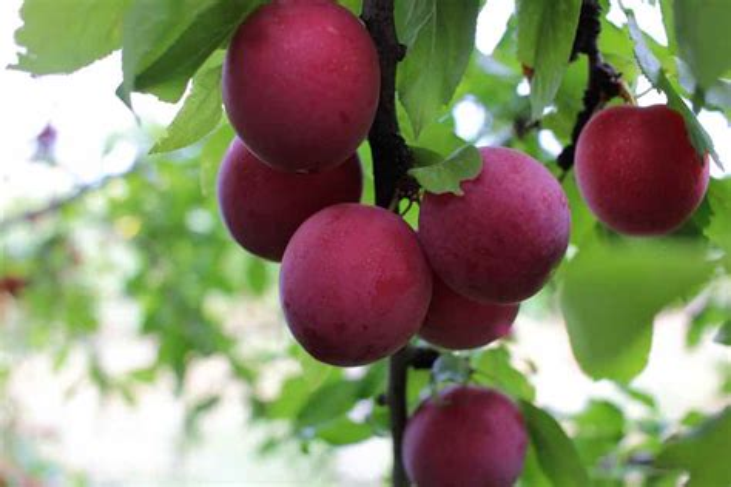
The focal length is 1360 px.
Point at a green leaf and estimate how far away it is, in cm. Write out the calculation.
Location: (670, 91)
Opposite edges: (625, 11), (720, 167)
Size in pixels = √((720 − 625)² + (167 − 11)²) = 183 px
Physical size ≈ 5.3 cm
Distance from the camera = focal length × physical size / size in pixels = 1360 × 5.3 / 183 = 39.4 cm
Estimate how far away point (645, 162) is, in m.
0.407
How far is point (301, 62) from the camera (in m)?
0.363
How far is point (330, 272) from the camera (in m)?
0.373
